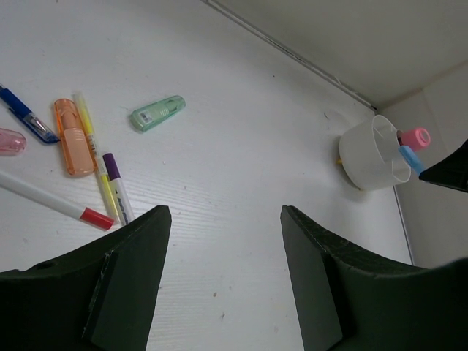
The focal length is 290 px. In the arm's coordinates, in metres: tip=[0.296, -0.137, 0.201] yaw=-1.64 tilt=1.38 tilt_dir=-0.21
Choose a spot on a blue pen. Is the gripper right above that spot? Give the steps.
Blue pen: at (18, 109)
Spot straight below the gripper: (117, 261)
Error right in the image ~ -0.119 m
Error up in the image ~ 0.129 m
Image right, in the arm's axes = (cos(yaw), sin(yaw)) = (cos(-1.64), sin(-1.64)) = (-0.069, -0.998)
Image up, in the arm's axes = (-sin(yaw), cos(yaw)) = (0.998, -0.069)
Move = error right * image right + error up * image up = -0.119 * (-0.069, -0.998) + 0.129 * (0.998, -0.069) = (0.137, 0.110) m
Goal = tip + move = (0.296, -0.137) + (0.137, 0.110) = (0.433, -0.027) m
Length of the move = sqrt(0.137**2 + 0.110**2) = 0.176 m
Lined up (within 0.02 m)? 0.176 >= 0.02, so no
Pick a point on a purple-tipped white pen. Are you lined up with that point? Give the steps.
Purple-tipped white pen: at (124, 208)
Spot straight below the gripper: (117, 261)
Error right in the image ~ -0.004 m
Error up in the image ~ 0.055 m
Image right, in the arm's axes = (cos(yaw), sin(yaw)) = (cos(-1.64), sin(-1.64)) = (-0.069, -0.998)
Image up, in the arm's axes = (-sin(yaw), cos(yaw)) = (0.998, -0.069)
Move = error right * image right + error up * image up = -0.004 * (-0.069, -0.998) + 0.055 * (0.998, -0.069) = (0.055, 0.000) m
Goal = tip + move = (0.296, -0.137) + (0.055, 0.000) = (0.351, -0.137) m
Length of the move = sqrt(0.055**2 + 0.000**2) = 0.055 m
Lined up (within 0.02 m)? 0.055 >= 0.02, so no
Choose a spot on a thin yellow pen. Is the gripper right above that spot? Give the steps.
Thin yellow pen: at (101, 171)
Spot straight below the gripper: (117, 261)
Error right in the image ~ -0.035 m
Error up in the image ~ 0.089 m
Image right, in the arm's axes = (cos(yaw), sin(yaw)) = (cos(-1.64), sin(-1.64)) = (-0.069, -0.998)
Image up, in the arm's axes = (-sin(yaw), cos(yaw)) = (0.998, -0.069)
Move = error right * image right + error up * image up = -0.035 * (-0.069, -0.998) + 0.089 * (0.998, -0.069) = (0.091, 0.029) m
Goal = tip + move = (0.296, -0.137) + (0.091, 0.029) = (0.387, -0.108) m
Length of the move = sqrt(0.091**2 + 0.029**2) = 0.096 m
Lined up (within 0.02 m)? 0.096 >= 0.02, so no
